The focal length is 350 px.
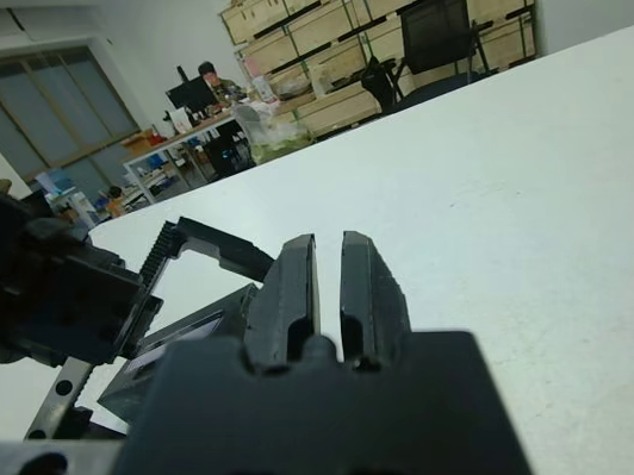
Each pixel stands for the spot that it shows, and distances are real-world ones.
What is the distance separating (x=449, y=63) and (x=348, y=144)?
6.064 feet

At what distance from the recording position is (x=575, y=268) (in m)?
0.190

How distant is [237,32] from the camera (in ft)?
8.357

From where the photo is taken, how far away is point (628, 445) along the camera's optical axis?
11.4 centimetres

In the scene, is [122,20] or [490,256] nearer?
[490,256]

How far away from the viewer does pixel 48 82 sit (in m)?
3.830

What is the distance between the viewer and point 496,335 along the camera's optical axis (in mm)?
175

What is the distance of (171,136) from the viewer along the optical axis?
3247 mm

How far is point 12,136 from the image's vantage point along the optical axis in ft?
11.203

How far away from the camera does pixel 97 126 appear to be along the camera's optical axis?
419.5 cm

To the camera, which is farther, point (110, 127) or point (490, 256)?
point (110, 127)

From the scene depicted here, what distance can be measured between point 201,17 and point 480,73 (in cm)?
291.3

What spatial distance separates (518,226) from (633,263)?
0.230 ft

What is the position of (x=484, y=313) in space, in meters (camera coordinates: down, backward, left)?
(0.042, -0.189, -0.092)

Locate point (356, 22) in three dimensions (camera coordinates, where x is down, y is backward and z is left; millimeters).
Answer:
(-1349, -2284, -252)

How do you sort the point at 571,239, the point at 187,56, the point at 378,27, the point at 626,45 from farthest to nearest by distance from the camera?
the point at 187,56, the point at 378,27, the point at 626,45, the point at 571,239

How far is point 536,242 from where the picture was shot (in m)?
0.219

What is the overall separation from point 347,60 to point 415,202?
93.02 inches

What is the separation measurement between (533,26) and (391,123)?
210.2 cm

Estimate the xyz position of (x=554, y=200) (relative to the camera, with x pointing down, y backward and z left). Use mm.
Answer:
(-26, -246, -168)

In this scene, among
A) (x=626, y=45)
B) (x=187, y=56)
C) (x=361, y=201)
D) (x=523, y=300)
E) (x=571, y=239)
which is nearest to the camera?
(x=523, y=300)

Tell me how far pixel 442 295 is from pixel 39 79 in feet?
15.982

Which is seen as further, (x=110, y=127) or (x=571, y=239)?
(x=110, y=127)
